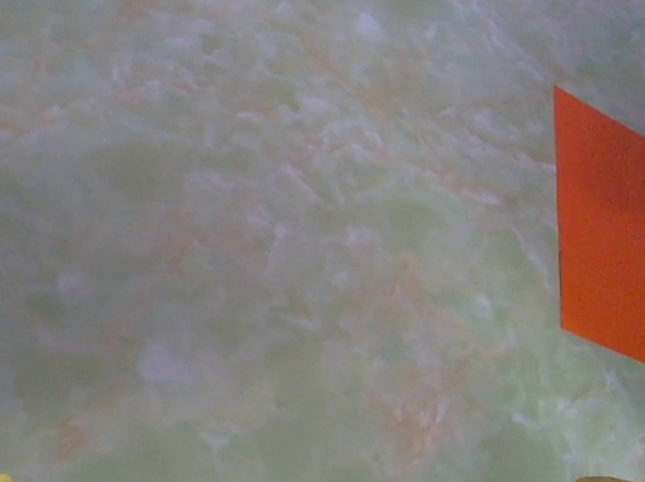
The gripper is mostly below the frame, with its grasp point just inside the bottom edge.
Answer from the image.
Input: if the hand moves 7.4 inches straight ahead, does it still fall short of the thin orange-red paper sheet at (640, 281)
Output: yes
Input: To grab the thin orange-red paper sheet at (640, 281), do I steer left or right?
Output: right
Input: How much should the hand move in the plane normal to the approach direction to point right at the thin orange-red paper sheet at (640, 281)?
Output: right 9.0 inches / down 3.7 inches
